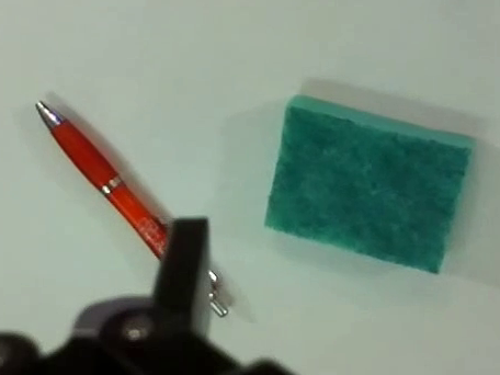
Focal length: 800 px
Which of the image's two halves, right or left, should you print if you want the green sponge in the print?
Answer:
right
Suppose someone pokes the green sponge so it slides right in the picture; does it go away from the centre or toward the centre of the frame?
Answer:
away from the centre
